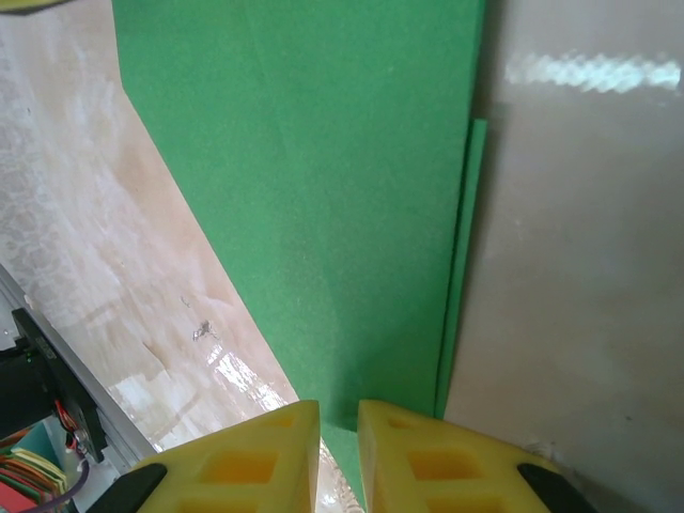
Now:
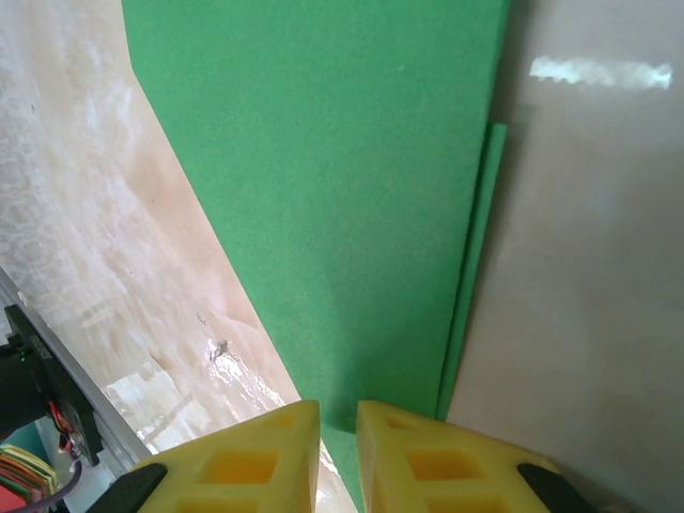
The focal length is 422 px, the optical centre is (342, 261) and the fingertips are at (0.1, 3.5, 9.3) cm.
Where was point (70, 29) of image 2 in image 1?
[57, 31]
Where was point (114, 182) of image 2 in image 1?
[103, 174]
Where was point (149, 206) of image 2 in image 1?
[133, 195]
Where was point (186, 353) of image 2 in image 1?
[174, 336]
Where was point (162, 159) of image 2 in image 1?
[142, 148]
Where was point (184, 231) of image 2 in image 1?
[165, 216]
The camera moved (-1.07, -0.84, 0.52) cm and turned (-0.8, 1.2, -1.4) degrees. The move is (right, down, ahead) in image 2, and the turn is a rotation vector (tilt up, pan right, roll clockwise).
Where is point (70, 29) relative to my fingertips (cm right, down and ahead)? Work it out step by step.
In image 1: (57, 31)
Lens distortion: small
With the camera's turn undone = (57, 31) rotated by (0.8, -1.2, 1.4) degrees = (48, 13)
Parallax in x = 48 - 70 = -22 px
Pixels from centre = 48 - 342 = -294 px
Depth = (focal length * move right - pixels from centre * move ahead) / parallax = (422 * (-1.07) - (-294) * 0.52) / (-22) = (-451.54 - (-152.88)) / (-22) = -298.66 / (-22) = 13.6 cm
Right of the camera ~ -8.9 cm
Down from the camera ~ -7.6 cm
From the fingertips = (right, down, depth) - fingertips = (-8.9, -7.6, 13.6) - (0.1, 3.5, 9.3) = (-9.0, -11.1, 4.3) cm
Between the fingers? no
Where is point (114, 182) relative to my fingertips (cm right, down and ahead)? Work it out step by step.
In image 1: (103, 174)
Lens distortion: small
With the camera's turn undone = (103, 174) rotated by (0.8, -1.2, 1.4) degrees = (93, 161)
Parallax in x = 93 - 114 = -21 px
Pixels from centre = 93 - 342 = -249 px
Depth = (focal length * move right - pixels from centre * move ahead) / parallax = (422 * (-1.07) - (-249) * 0.52) / (-21) = (-451.54 - (-129.48)) / (-21) = -322.06 / (-21) = 15.3 cm
Right of the camera = (x - centre x) * depth / focal length = (114 - 342) * 15.3 / 422 = -8.3 cm
Down from the camera = (y - centre y) * depth / focal length = (182 - 261) * 15.3 / 422 = -2.9 cm
From the fingertips = (right, down, depth) - fingertips = (-8.3, -2.9, 15.3) - (0.1, 3.5, 9.3) = (-8.4, -6.4, 6.0) cm
Between the fingers? no
